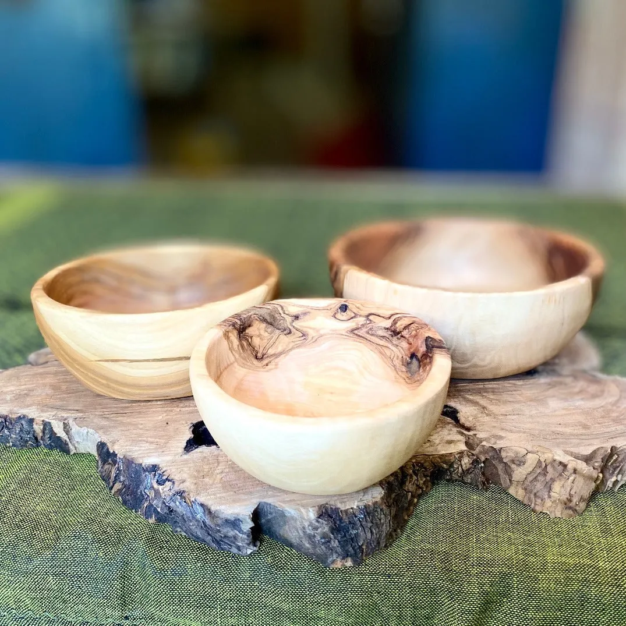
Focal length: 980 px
[request] What's the biggest dimension of the bowl rim seen at <552, 234>? I need it in metres.
[reply] 0.144 metres or so.
[request] What's the range from the camera to the bowl rim seen at <552, 234>? I need it in metres.
[reply] I'd estimate 0.548 metres.
